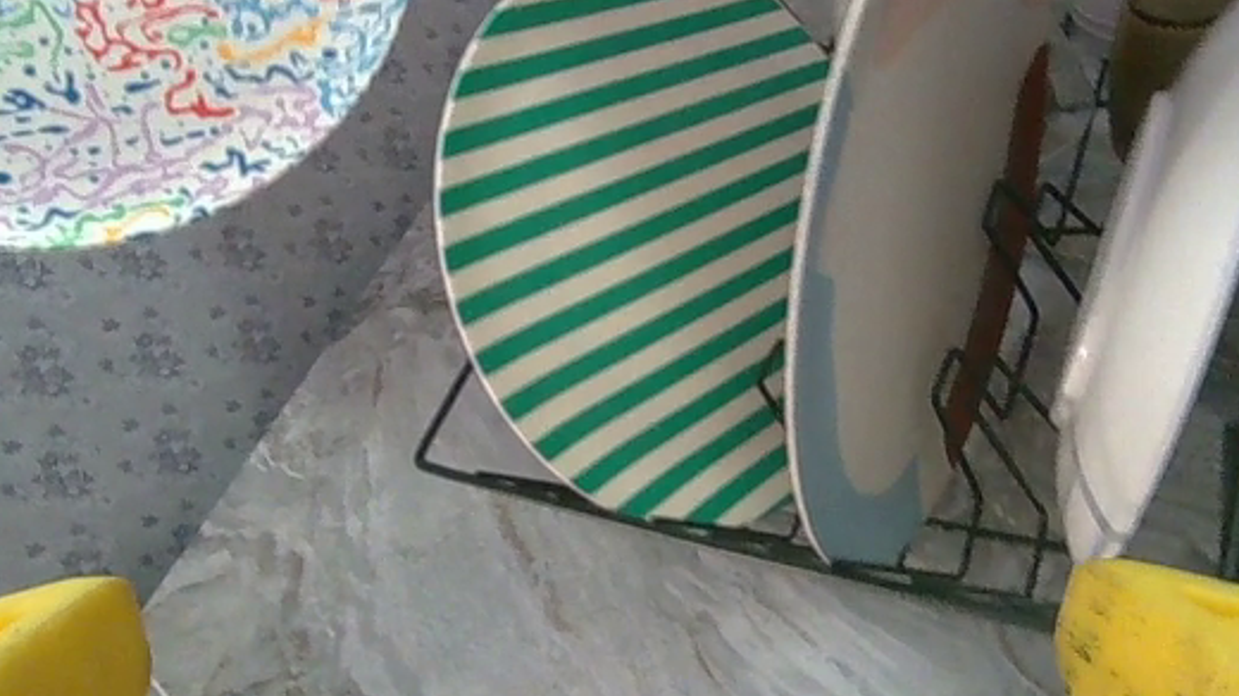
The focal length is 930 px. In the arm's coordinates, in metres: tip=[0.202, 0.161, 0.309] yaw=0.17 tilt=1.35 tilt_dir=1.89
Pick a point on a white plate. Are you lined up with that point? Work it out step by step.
White plate: pixel (1173, 284)
Going straight down, the gripper lands: below the image
Error right in the image: about 0.078 m
Error up in the image: about 0.113 m
Image right, in the arm's axes = (cos(yaw), sin(yaw)) = (cos(0.17), sin(0.17)) = (0.986, 0.169)
Image up, in the arm's axes = (-sin(yaw), cos(yaw)) = (-0.169, 0.986)
Move = error right * image right + error up * image up = 0.078 * (0.986, 0.169) + 0.113 * (-0.169, 0.986) = (0.058, 0.125) m
Target = tip + move = (0.202, 0.161) + (0.058, 0.125) = (0.260, 0.286) m
Length of the move = sqrt(0.058^2 + 0.125^2) = 0.138 m
Lined up (within 0.02 m)? 0.138 >= 0.02, so no
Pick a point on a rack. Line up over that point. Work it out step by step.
Rack: pixel (727, 537)
Going straight down, the gripper lands: below the image
Error right in the image: about -0.073 m
Error up in the image: about 0.135 m
Image right, in the arm's axes = (cos(yaw), sin(yaw)) = (cos(0.17), sin(0.17)) = (0.986, 0.169)
Image up, in the arm's axes = (-sin(yaw), cos(yaw)) = (-0.169, 0.986)
Move = error right * image right + error up * image up = -0.073 * (0.986, 0.169) + 0.135 * (-0.169, 0.986) = (-0.095, 0.121) m
Target = tip + move = (0.202, 0.161) + (-0.095, 0.121) = (0.107, 0.282) m
Length of the move = sqrt((-0.095)^2 + 0.121^2) = 0.154 m
Lined up before the move (within 0.02 m)? 0.154 >= 0.02, so no
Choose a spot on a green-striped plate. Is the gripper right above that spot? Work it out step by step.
Green-striped plate: pixel (625, 237)
Going straight down, the gripper lands: below the image
Error right in the image: about -0.075 m
Error up in the image: about 0.248 m
Image right, in the arm's axes = (cos(yaw), sin(yaw)) = (cos(0.17), sin(0.17)) = (0.986, 0.169)
Image up, in the arm's axes = (-sin(yaw), cos(yaw)) = (-0.169, 0.986)
Move = error right * image right + error up * image up = -0.075 * (0.986, 0.169) + 0.248 * (-0.169, 0.986) = (-0.116, 0.232) m
Target = tip + move = (0.202, 0.161) + (-0.116, 0.232) = (0.086, 0.393) m
Length of the move = sqrt((-0.116)^2 + 0.232^2) = 0.259 m
Lined up (within 0.02 m)? 0.259 >= 0.02, so no
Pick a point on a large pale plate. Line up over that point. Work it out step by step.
Large pale plate: pixel (911, 213)
Going straight down, the gripper lands: below the image
Error right in the image: about 0.030 m
Error up in the image: about 0.183 m
Image right, in the arm's axes = (cos(yaw), sin(yaw)) = (cos(0.17), sin(0.17)) = (0.986, 0.169)
Image up, in the arm's axes = (-sin(yaw), cos(yaw)) = (-0.169, 0.986)
Move = error right * image right + error up * image up = 0.030 * (0.986, 0.169) + 0.183 * (-0.169, 0.986) = (-0.001, 0.186) m
Target = tip + move = (0.202, 0.161) + (-0.001, 0.186) = (0.201, 0.347) m
Length of the move = sqrt((-0.001)^2 + 0.186^2) = 0.186 m
Lined up before the move (within 0.02 m)? 0.186 >= 0.02, so no
